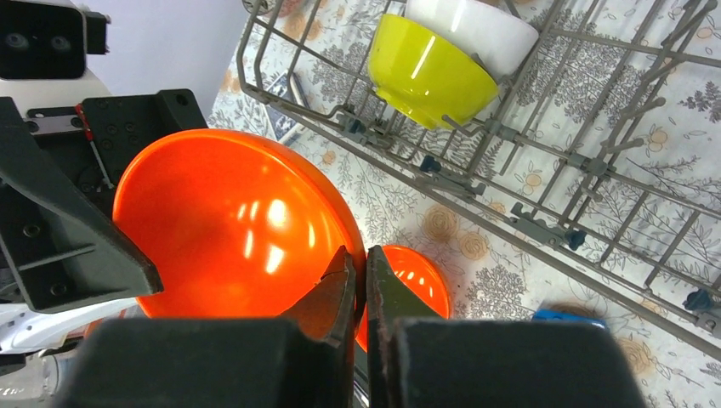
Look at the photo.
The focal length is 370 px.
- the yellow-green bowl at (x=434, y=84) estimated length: 4 inches
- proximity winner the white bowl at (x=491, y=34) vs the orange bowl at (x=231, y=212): The orange bowl
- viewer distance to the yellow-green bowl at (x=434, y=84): 10 inches
